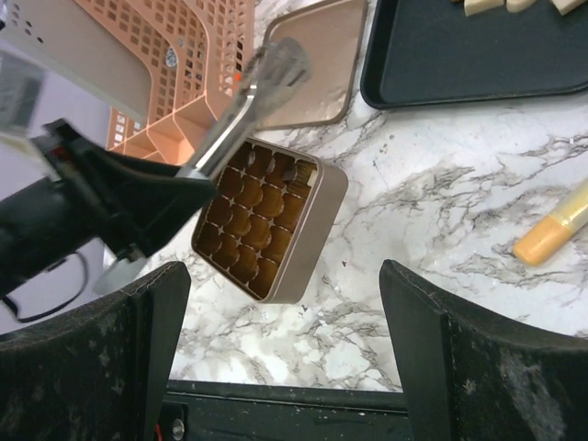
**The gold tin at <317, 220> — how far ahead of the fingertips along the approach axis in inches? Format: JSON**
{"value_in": 7.7}

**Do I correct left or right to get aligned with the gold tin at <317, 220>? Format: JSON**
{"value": "right"}

